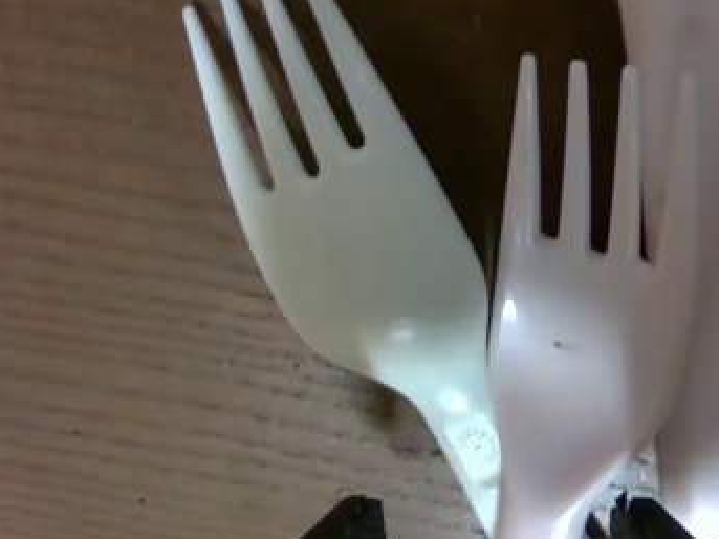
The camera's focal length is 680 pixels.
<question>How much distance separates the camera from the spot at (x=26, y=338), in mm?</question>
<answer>Maybe 116 mm.</answer>
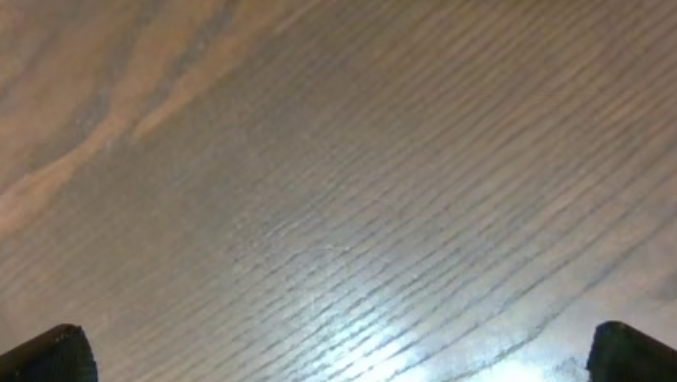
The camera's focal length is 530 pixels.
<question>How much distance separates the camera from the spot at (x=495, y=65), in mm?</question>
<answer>Maybe 204 mm.</answer>
